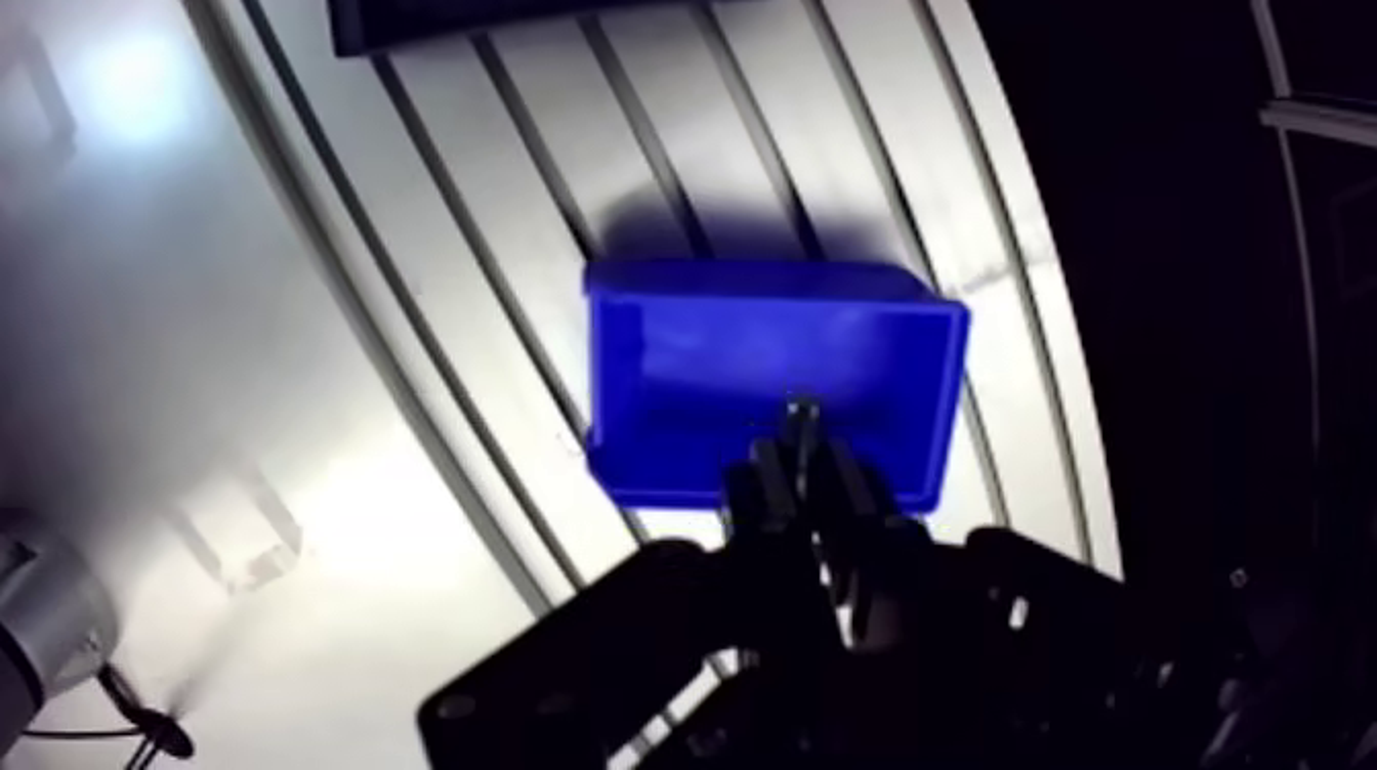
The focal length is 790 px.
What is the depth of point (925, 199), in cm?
36.8
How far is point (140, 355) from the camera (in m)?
0.40
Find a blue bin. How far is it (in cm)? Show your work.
Location: (728, 334)
Endpoints: (592, 383), (958, 387)
Size in pixels = √((958 − 592)² + (387 − 383)²) = 366 px
Physical size ≈ 16.9 cm
Depth = focal length × physical size ÷ size in pixels = 790 × 16.9 ÷ 366 = 36.5 cm
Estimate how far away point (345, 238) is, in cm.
38.6
